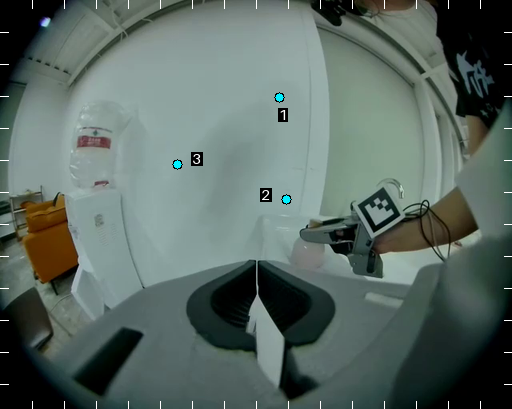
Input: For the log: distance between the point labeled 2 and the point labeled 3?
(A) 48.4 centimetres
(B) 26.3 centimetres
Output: (A) 48.4 centimetres
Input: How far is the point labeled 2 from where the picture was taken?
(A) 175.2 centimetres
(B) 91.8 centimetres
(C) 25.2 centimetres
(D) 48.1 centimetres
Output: (D) 48.1 centimetres
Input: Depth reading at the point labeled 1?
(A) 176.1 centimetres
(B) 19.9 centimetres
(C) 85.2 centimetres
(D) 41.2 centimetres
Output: (D) 41.2 centimetres
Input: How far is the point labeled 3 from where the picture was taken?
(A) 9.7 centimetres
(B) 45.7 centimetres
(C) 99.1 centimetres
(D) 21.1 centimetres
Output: (B) 45.7 centimetres
